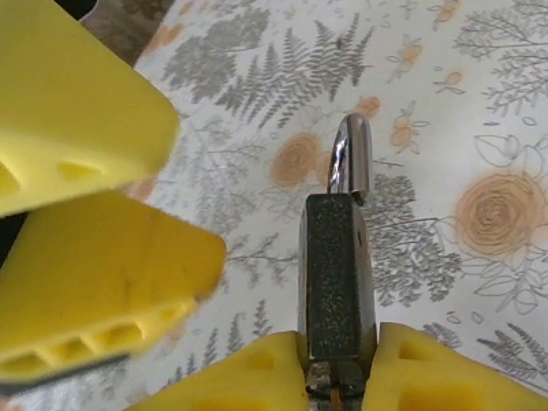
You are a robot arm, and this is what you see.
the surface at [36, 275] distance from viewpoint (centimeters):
13.9
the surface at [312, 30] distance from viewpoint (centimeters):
40.0
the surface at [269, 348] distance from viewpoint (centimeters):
8.6
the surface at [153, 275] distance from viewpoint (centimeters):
13.5
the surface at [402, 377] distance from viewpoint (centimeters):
7.5
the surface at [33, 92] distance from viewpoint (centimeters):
8.2
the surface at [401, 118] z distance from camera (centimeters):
29.4
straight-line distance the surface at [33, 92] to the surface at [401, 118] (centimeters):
24.0
